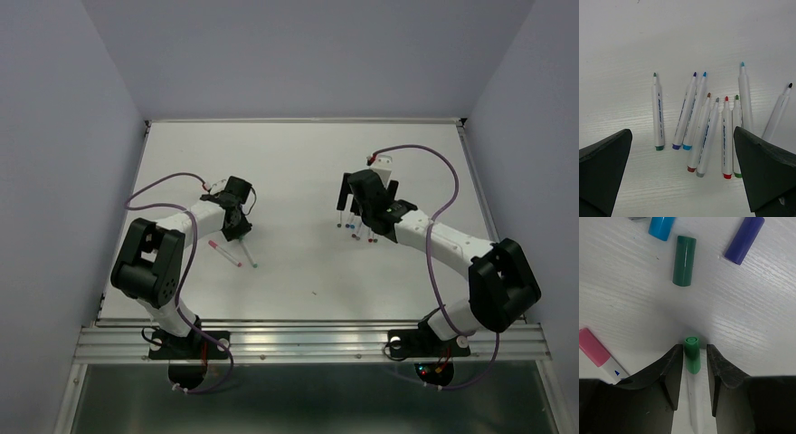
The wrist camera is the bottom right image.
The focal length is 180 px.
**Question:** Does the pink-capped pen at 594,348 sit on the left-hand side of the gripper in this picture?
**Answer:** Yes.

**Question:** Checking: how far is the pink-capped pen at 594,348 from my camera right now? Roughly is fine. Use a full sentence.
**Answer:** The z-distance from the camera to the pink-capped pen at 594,348 is 13 cm.

